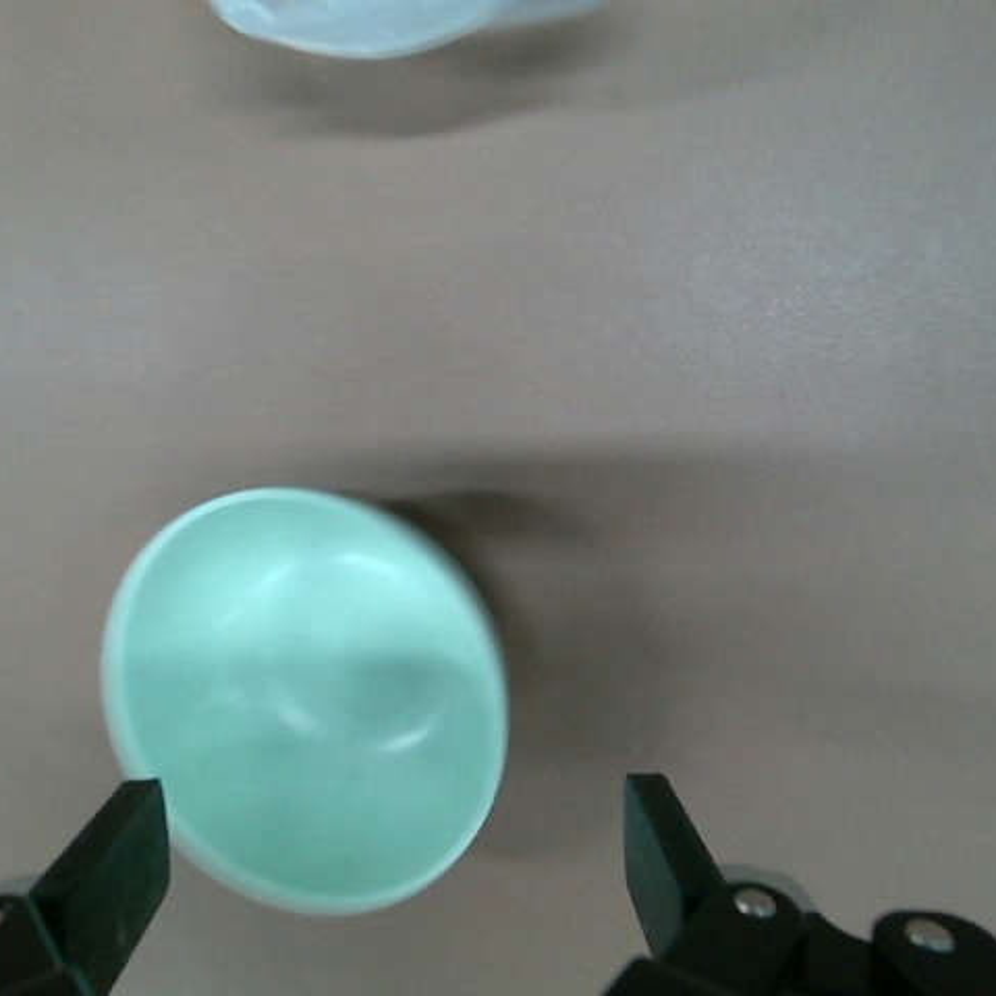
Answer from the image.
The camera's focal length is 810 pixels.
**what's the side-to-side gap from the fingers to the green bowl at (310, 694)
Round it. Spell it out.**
Left by four centimetres.

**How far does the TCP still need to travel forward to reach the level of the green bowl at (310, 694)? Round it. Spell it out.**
Thirteen centimetres.

